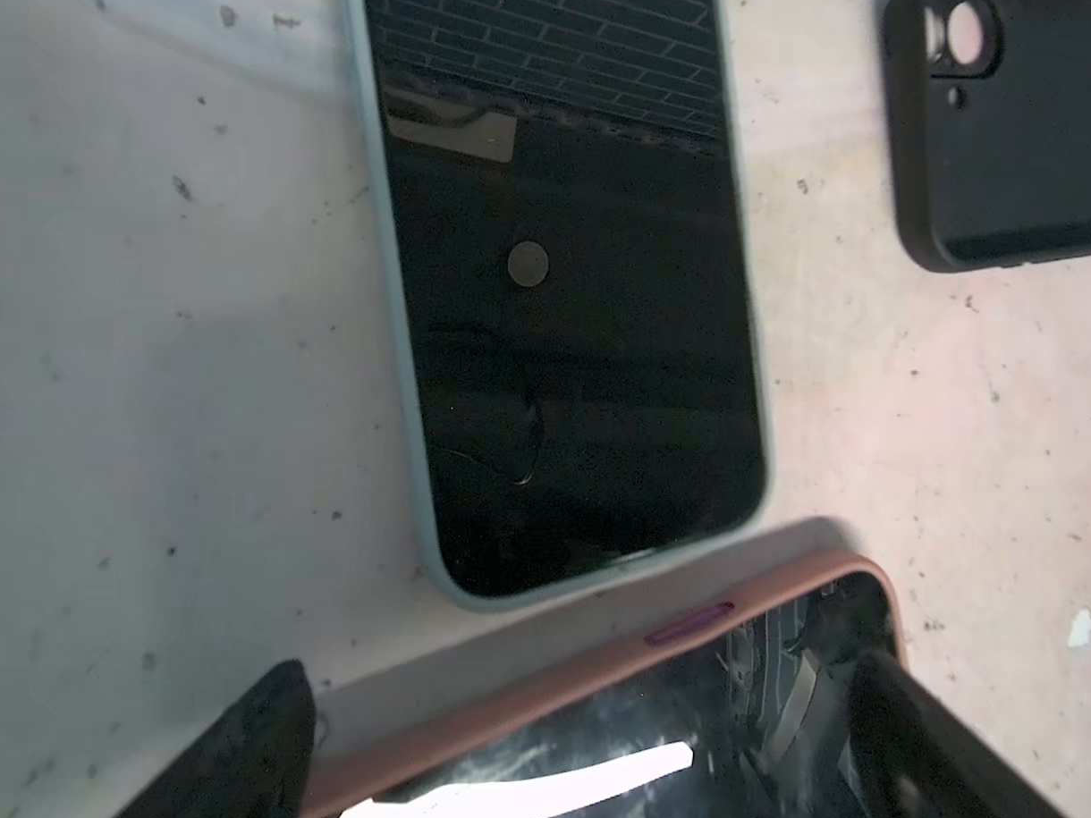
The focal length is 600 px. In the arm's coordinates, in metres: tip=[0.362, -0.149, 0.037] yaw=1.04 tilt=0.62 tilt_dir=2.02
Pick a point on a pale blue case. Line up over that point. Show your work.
Pale blue case: at (540, 167)
Going straight down, the gripper lands at: (522, 619)
Error right in the picture ~ 0.000 m
Error up in the picture ~ 0.080 m
Picture right, in the arm's axes = (cos(yaw), sin(yaw)) = (cos(1.04), sin(1.04)) = (0.506, 0.862)
Picture up, in the arm's axes = (-sin(yaw), cos(yaw)) = (-0.862, 0.506)
Move = error right * picture right + error up * picture up = 0.000 * (0.506, 0.862) + 0.080 * (-0.862, 0.506) = (-0.069, 0.040) m
New position = tip + move = (0.362, -0.149) + (-0.069, 0.040) = (0.293, -0.109) m
Distance to move = sqrt((-0.069)**2 + 0.040**2) = 0.080 m
Lined up to begin with (within 0.02 m)? 0.080 >= 0.02, so no
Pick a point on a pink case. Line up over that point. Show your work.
Pink case: at (549, 697)
Going straight down, the gripper lands at: (522, 619)
Error right in the picture ~ 0.002 m
Error up in the picture ~ -0.010 m
Picture right, in the arm's axes = (cos(yaw), sin(yaw)) = (cos(1.04), sin(1.04)) = (0.506, 0.862)
Picture up, in the arm's axes = (-sin(yaw), cos(yaw)) = (-0.862, 0.506)
Move = error right * picture right + error up * picture up = 0.002 * (0.506, 0.862) + (-0.010) * (-0.862, 0.506) = (0.010, -0.003) m
New position = tip + move = (0.362, -0.149) + (0.010, -0.003) = (0.372, -0.152) m
Distance to move = sqrt(0.010**2 + (-0.003)**2) = 0.010 m
Lined up to begin with (within 0.02 m)? 0.010 < 0.02, so yes
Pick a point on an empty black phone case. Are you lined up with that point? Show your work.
Empty black phone case: at (1061, 112)
Going straight down, the gripper lands at: (522, 619)
Error right in the picture ~ 0.159 m
Error up in the picture ~ 0.113 m
Picture right, in the arm's axes = (cos(yaw), sin(yaw)) = (cos(1.04), sin(1.04)) = (0.506, 0.862)
Picture up, in the arm's axes = (-sin(yaw), cos(yaw)) = (-0.862, 0.506)
Move = error right * picture right + error up * picture up = 0.159 * (0.506, 0.862) + 0.113 * (-0.862, 0.506) = (-0.017, 0.194) m
New position = tip + move = (0.362, -0.149) + (-0.017, 0.194) = (0.345, 0.045) m
Distance to move = sqrt((-0.017)**2 + 0.194**2) = 0.195 m
Lined up (within 0.02 m)? 0.195 >= 0.02, so no
